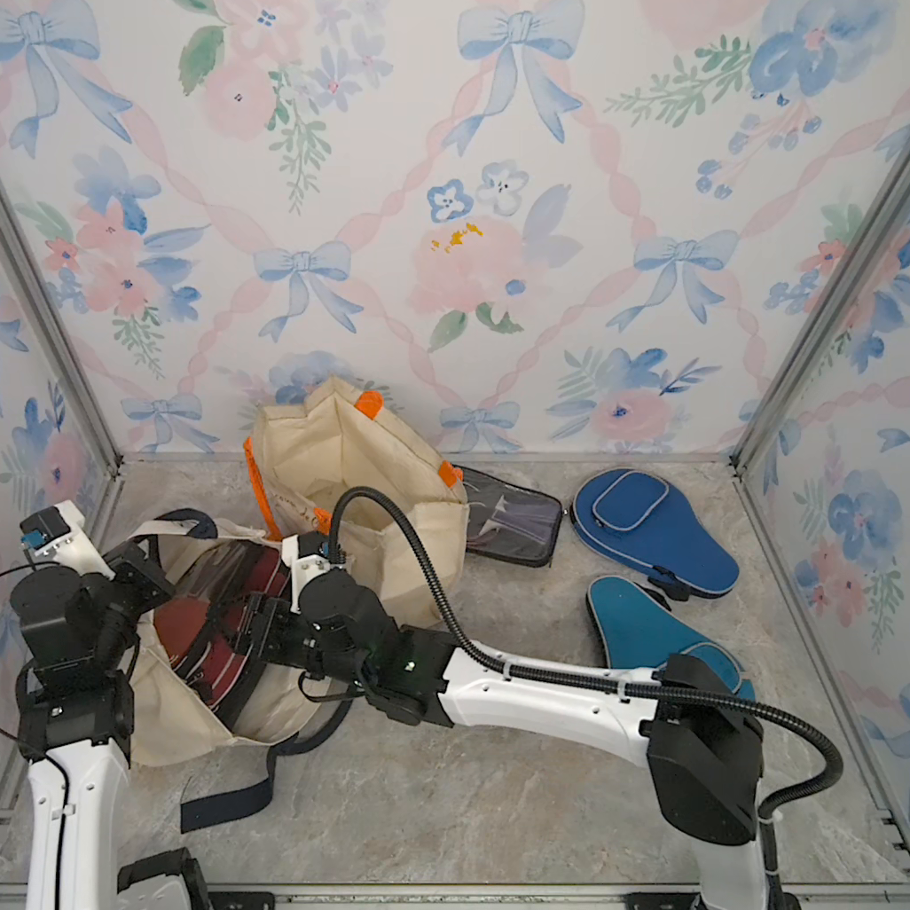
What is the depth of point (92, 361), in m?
1.10
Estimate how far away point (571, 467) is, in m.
1.22
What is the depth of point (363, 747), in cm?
89.7
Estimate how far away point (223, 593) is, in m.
0.87
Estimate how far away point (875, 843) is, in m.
0.82
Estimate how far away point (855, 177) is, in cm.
87.5
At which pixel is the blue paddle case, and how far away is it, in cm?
(640, 518), 108.3 cm
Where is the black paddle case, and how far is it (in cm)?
(505, 521), 110.6 cm
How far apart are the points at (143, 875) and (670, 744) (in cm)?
51.7
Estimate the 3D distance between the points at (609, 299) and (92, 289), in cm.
78.9
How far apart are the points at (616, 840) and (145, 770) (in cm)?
60.9
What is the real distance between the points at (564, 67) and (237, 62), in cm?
38.9
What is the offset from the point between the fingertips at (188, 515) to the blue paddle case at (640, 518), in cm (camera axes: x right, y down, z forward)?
64.0, -0.1, 33.0
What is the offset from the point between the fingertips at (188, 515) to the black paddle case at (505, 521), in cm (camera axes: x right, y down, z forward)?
42.3, 0.5, 35.3
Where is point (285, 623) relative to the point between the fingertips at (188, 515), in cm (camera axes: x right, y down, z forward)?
12.1, 11.3, -6.8
